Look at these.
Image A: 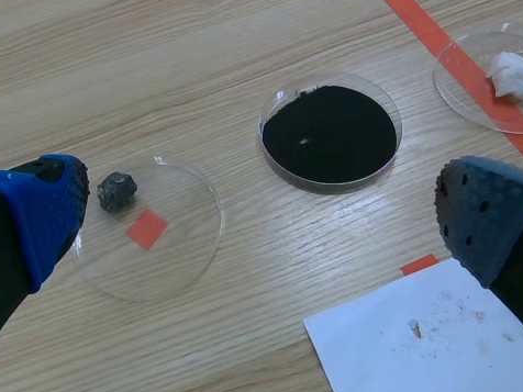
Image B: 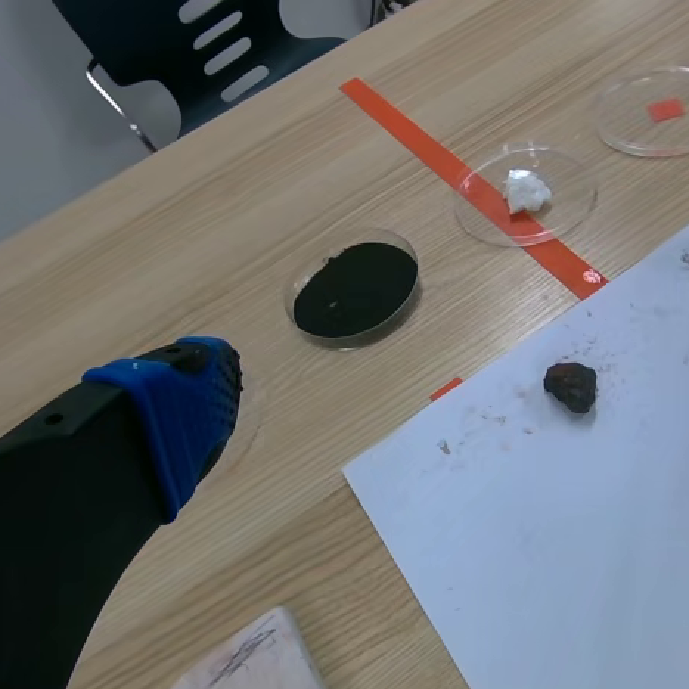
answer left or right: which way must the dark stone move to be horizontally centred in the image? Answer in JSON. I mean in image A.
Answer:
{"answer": "right"}
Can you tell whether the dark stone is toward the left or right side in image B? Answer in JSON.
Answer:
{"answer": "right"}
